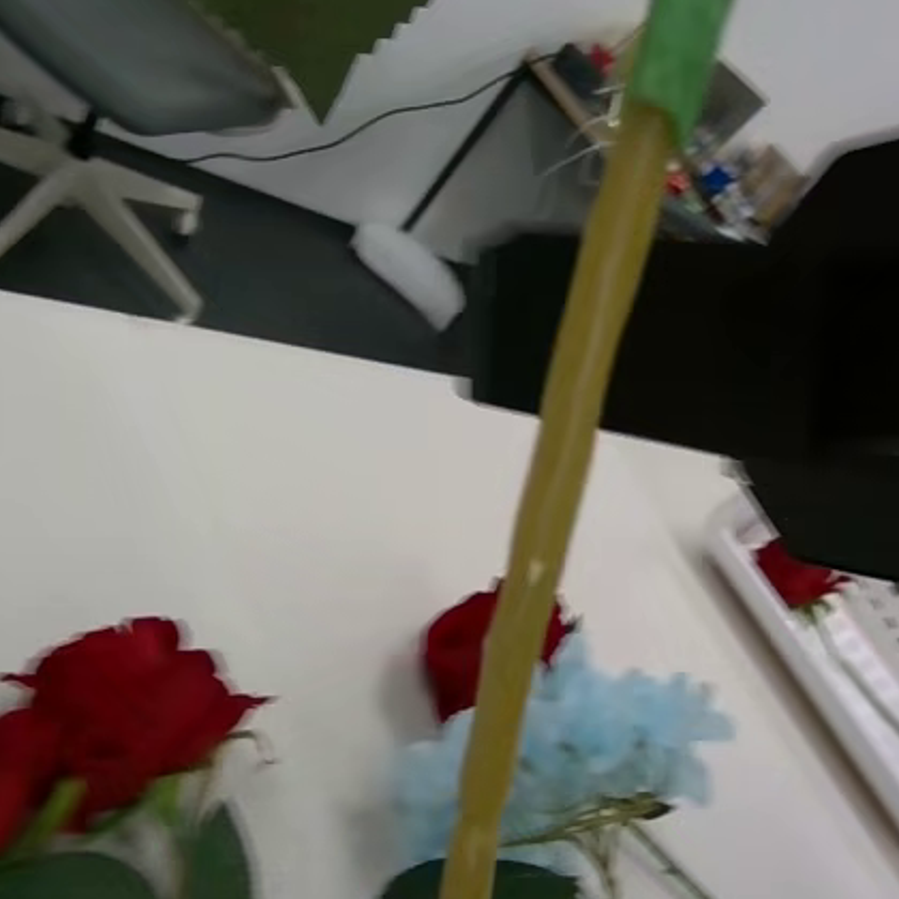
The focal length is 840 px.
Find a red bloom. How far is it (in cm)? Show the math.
Pixel: (795, 583)
Endpoints: (754, 557), (824, 594)
Span in pixels = sqrt((824 - 754)^2 + (594 - 557)^2) = 79 px
Physical span ≈ 7.1 cm
Depth = focal length * physical span / span in pixels = 840 * 7.1 / 79 = 75.5 cm
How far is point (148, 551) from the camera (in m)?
0.404
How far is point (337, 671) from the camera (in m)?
0.431
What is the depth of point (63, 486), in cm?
39.6
